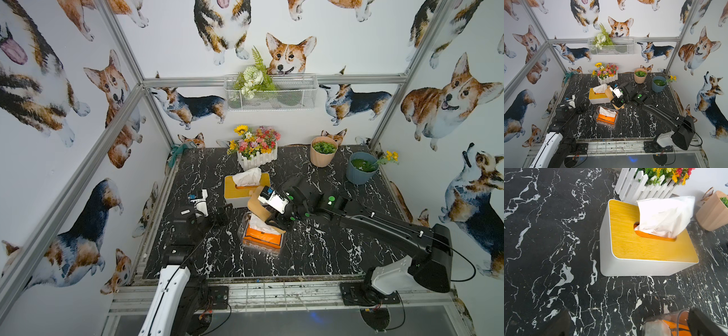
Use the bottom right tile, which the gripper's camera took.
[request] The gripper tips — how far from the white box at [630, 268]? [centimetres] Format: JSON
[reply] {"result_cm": 14.8}
